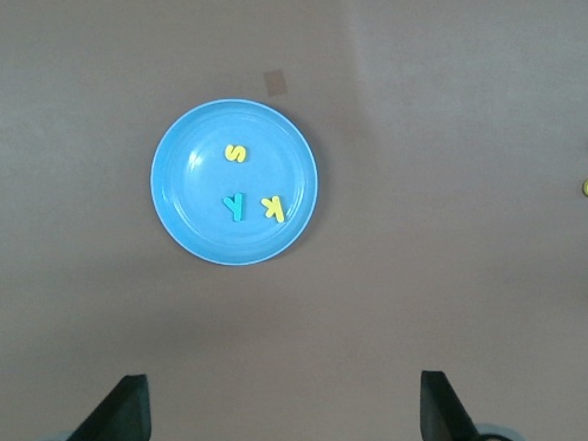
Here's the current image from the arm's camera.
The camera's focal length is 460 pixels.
depth from camera for point [331, 162]
A rough figure will do.
It's about 0.56 meters away.

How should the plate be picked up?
Grip the rim and keep it level.

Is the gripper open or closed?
It's open.

What distance separates point [538, 105] from the camera? A rough figure will do.
0.54 meters.

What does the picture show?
A round blue plate holding two yellow letter-shaped pieces and one teal one sits on a plain grey-brown surface, with dark gripper fingers at the bottom edge.

Less than 0.81 meters between the lens and the blue plate seen at [188, 174]? Return a boolean.
true

